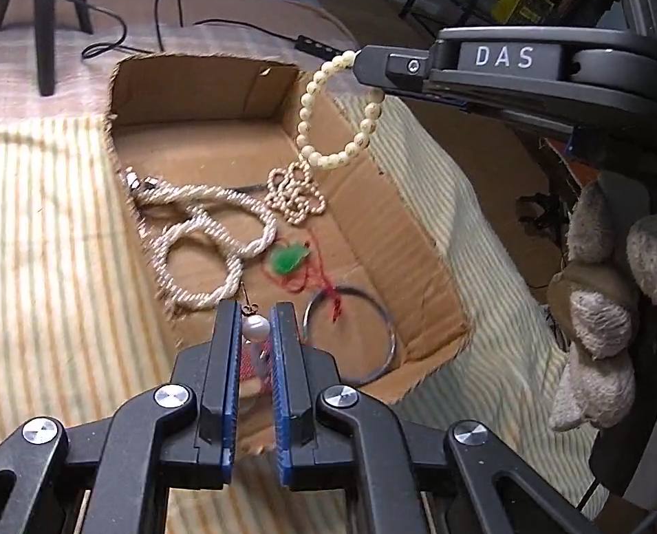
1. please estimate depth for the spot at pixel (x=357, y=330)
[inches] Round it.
The depth is 11 inches.
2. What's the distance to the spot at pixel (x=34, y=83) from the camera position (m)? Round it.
Looks like 0.27 metres.
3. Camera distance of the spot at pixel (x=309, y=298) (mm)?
283 millimetres or so.
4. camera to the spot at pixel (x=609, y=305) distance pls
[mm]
I'd say 109 millimetres.
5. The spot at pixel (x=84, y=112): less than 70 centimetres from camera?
yes
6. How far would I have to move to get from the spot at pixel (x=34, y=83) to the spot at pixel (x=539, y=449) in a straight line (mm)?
Around 545 millimetres, point to point.
